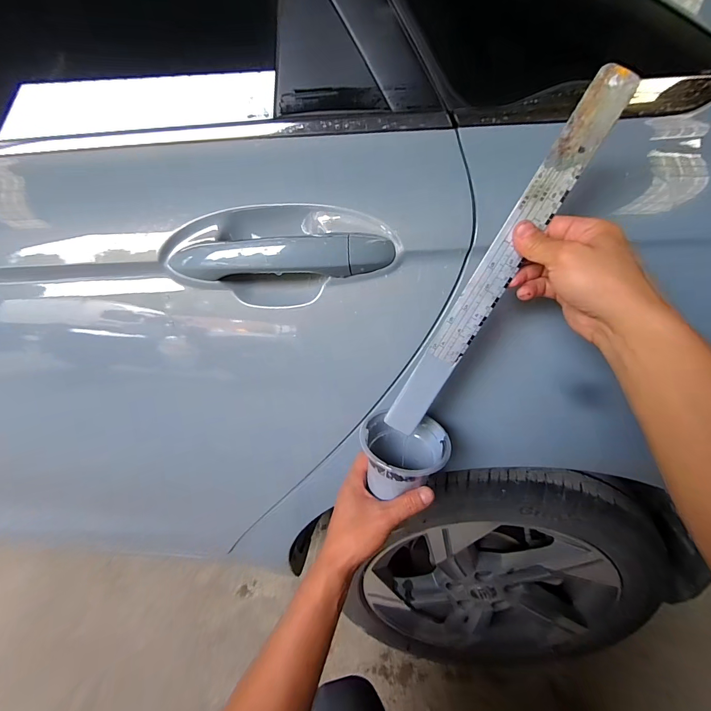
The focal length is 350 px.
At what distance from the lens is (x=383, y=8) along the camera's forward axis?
1.273ft

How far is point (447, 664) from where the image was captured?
32.01 inches

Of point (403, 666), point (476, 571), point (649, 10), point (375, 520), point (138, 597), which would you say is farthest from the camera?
point (138, 597)

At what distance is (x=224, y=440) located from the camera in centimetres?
140.8

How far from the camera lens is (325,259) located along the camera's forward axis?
363 millimetres

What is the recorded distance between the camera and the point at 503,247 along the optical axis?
1.025ft

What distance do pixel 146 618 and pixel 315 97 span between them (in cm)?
121.2

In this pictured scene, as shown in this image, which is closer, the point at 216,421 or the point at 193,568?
the point at 193,568

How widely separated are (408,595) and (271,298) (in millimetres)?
644

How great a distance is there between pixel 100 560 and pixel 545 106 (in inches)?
55.35

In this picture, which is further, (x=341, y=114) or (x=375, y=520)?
(x=341, y=114)

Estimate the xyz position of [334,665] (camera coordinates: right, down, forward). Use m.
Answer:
(-0.049, 0.722, 0.824)

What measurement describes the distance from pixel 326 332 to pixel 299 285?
41.91 inches

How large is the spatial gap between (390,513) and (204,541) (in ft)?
4.029

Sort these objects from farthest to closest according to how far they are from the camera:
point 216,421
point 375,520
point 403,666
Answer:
point 216,421 > point 403,666 > point 375,520

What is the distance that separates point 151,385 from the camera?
1.258 metres

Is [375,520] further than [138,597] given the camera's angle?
No

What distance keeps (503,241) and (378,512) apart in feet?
0.927

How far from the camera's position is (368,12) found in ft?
1.272

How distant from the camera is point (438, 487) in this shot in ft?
1.819

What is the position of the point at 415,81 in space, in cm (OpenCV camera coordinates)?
(6.7, -30.7, 39.7)

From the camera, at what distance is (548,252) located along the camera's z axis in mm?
281

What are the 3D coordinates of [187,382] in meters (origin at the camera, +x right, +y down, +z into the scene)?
(-0.635, 0.100, 1.333)
